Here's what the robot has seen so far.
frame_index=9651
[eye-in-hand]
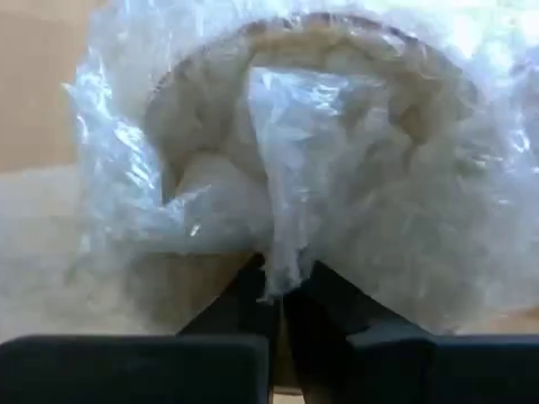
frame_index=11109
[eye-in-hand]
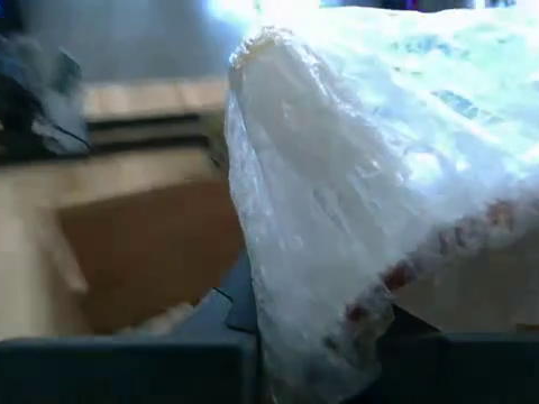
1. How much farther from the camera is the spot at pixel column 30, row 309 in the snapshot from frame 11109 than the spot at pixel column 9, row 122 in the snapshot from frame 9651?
23.7 centimetres
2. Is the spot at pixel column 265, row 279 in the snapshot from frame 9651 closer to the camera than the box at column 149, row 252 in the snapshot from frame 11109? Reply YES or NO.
YES
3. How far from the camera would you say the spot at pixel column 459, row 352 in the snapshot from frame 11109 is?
3.6 centimetres
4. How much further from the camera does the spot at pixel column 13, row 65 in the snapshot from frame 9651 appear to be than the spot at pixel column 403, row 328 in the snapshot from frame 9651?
9.5 centimetres
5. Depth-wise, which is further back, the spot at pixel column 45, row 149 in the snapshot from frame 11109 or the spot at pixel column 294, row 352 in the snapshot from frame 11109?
The spot at pixel column 45, row 149 in the snapshot from frame 11109
